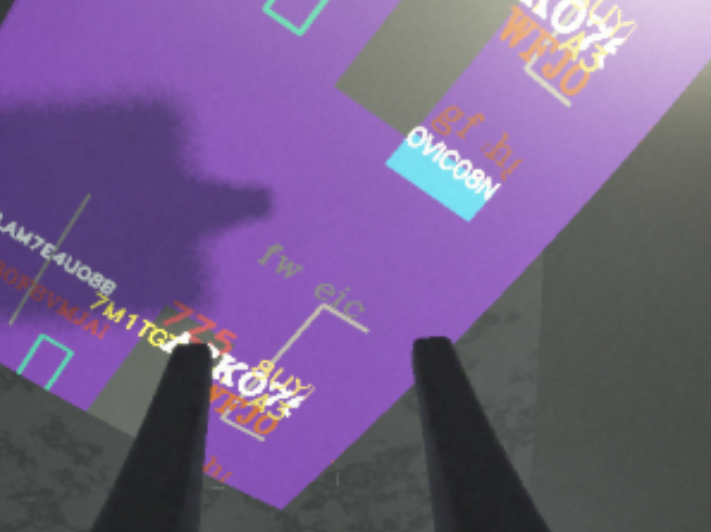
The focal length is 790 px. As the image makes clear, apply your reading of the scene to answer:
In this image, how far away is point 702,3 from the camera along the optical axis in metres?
0.164

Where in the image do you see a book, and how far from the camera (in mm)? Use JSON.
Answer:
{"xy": [311, 63], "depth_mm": 166}

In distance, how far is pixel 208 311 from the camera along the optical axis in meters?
0.197

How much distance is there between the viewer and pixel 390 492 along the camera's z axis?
0.279m

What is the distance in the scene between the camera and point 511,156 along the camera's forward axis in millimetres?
181

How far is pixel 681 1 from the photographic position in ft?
0.536

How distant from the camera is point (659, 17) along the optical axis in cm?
16.5
